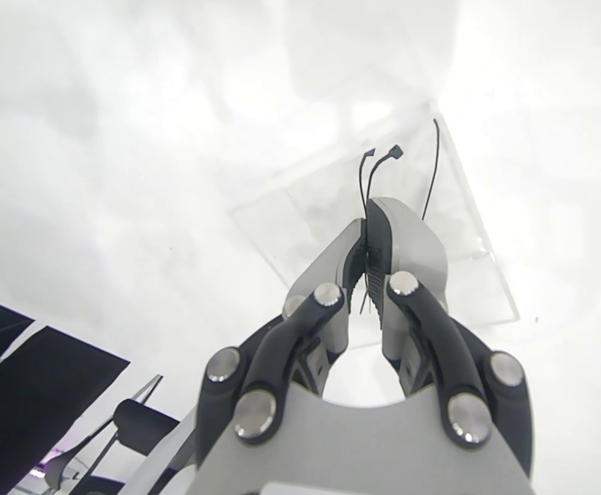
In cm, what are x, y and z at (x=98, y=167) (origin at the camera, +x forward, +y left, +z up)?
(20.0, 11.9, 5.1)

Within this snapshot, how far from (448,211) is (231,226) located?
12.9cm

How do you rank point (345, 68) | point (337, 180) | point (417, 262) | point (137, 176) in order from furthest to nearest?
point (137, 176) > point (337, 180) > point (345, 68) > point (417, 262)

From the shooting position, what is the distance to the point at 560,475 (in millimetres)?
216

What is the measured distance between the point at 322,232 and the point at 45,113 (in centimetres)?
17.2

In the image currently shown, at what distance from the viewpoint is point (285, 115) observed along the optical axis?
13.4 cm

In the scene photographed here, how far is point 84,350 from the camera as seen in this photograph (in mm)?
739

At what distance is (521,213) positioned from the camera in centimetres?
11.4

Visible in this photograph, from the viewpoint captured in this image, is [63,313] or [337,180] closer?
[337,180]

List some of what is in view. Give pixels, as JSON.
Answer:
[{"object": "clear plastic tray", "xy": [492, 283]}]

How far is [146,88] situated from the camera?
0.511 ft

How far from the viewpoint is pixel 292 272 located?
7.55 inches

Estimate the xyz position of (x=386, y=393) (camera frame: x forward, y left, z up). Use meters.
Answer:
(0.232, -0.072, -0.118)

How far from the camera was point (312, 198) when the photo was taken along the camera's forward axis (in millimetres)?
155

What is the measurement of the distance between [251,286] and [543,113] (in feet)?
0.643

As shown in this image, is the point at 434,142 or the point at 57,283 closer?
the point at 434,142

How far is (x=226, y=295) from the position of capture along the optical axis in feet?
0.756

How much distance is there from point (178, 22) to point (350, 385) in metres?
0.260
